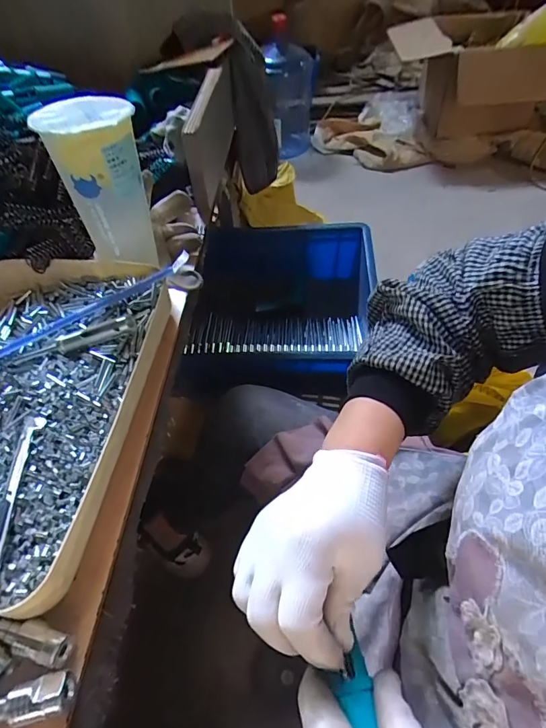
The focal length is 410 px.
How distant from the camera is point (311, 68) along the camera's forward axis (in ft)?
5.771

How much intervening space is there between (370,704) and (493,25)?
174.7 centimetres

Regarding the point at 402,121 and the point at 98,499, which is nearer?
the point at 98,499

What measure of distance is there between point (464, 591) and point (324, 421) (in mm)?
273

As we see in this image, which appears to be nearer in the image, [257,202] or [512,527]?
[512,527]

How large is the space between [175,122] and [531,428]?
60.4cm

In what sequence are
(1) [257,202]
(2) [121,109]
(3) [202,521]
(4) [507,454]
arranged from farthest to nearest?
1. (1) [257,202]
2. (3) [202,521]
3. (2) [121,109]
4. (4) [507,454]

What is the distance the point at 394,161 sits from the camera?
1.673 meters

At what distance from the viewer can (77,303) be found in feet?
1.435

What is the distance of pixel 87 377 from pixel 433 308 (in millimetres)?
303

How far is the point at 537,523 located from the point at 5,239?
54.9 cm

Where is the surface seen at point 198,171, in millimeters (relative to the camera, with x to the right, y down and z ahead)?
(-100, -258, 546)

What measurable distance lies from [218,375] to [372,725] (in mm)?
528

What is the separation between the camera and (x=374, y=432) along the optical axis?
310mm

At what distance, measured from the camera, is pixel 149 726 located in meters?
0.639

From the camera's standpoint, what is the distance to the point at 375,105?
1.797m

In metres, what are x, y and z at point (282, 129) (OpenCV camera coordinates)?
(0.047, -1.136, 1.970)

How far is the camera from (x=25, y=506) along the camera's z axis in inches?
11.33

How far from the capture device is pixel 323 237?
0.771 m

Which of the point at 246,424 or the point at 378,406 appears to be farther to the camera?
the point at 246,424

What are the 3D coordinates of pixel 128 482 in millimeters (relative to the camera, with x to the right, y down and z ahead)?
(-118, 97, 332)

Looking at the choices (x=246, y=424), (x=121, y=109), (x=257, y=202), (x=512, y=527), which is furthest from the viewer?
(x=257, y=202)

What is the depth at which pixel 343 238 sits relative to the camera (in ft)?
2.584
